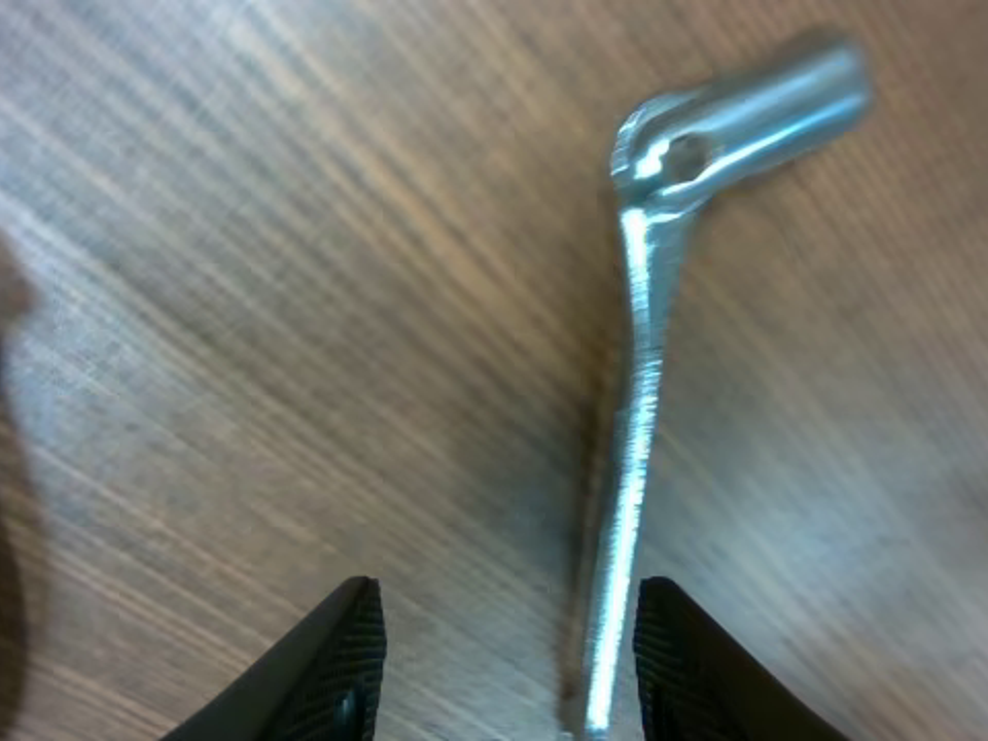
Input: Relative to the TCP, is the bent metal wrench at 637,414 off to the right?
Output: Yes
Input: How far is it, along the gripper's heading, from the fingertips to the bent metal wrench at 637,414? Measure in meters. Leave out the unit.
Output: 0.034
